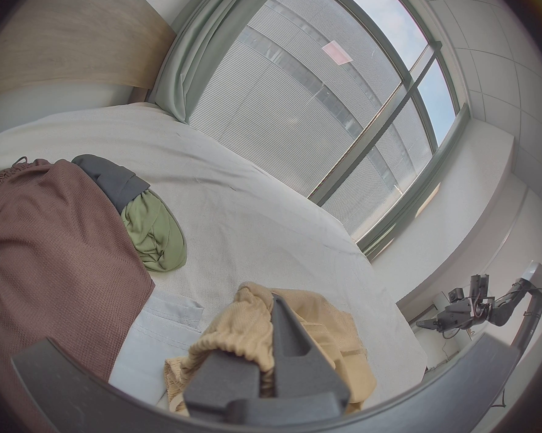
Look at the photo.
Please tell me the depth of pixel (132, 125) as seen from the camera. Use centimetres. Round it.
39 cm
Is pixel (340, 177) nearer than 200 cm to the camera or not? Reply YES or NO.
YES
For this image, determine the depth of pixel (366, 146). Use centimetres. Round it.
122 cm
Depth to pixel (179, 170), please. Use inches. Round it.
16 in
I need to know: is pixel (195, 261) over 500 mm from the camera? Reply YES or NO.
NO
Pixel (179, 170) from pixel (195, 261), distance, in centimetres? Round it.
30 cm
